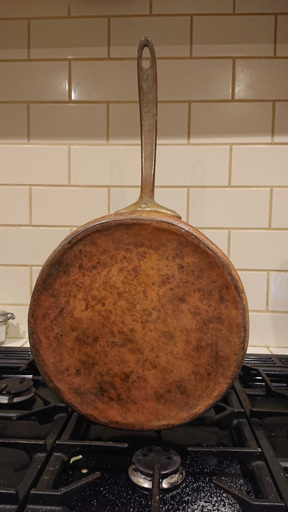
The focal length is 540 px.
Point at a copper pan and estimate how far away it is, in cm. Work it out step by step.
Location: (139, 308)
Opposite edges: (136, 427), (145, 37)
Span in pixels = √((145 - 136)² + (427 - 37)²) = 390 px
Physical span ≈ 51.1 cm
Depth = focal length · physical span / span in pixels = 540 · 51.1 / 390 = 70.8 cm
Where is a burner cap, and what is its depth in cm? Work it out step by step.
Location: (149, 464)
Opposite edges: (130, 465), (183, 469)
Span in pixels = √((183 - 130)² + (469 - 465)²) = 53 px
Physical span ≈ 6.6 cm
Depth = focal length · physical span / span in pixels = 540 · 6.6 / 53 = 67.2 cm
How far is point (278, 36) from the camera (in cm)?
102.0
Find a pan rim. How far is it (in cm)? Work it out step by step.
Location: (145, 218)
Opposite edges: (51, 254), (246, 328)
Span in pixels = √((246 - 51)² + (328 - 254)²) = 209 px
Physical span ≈ 26.6 cm
Depth = focal length · physical span / span in pixels = 540 · 26.6 / 209 = 68.7 cm
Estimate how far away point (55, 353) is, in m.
0.722
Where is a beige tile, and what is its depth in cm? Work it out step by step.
Location: (231, 122)
Opposite edges: (191, 123), (271, 122)
Span in pixels = √((271 - 191)² + (123 - 122)²) = 80 px
Physical span ≈ 15.3 cm
Depth = focal length · physical span / span in pixels = 540 · 15.3 / 80 = 103.3 cm
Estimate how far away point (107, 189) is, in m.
1.066
